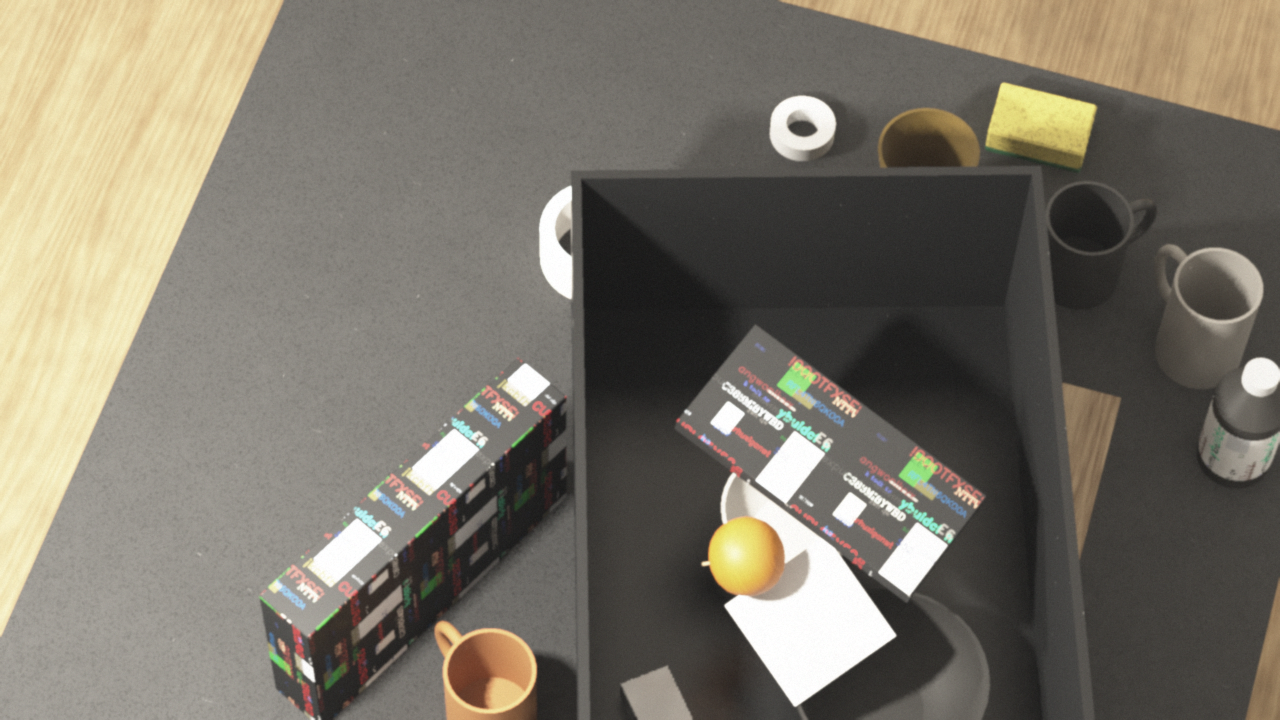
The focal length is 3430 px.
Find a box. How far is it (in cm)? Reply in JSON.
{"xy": [417, 543], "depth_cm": 279.0}
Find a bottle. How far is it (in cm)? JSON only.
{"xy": [1242, 426], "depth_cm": 292.8}
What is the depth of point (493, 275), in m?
3.114
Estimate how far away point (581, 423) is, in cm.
278.7
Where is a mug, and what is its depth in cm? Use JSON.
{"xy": [1205, 314], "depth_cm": 309.6}
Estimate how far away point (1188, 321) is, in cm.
298.5
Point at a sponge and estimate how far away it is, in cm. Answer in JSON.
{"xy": [1040, 127], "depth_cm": 316.6}
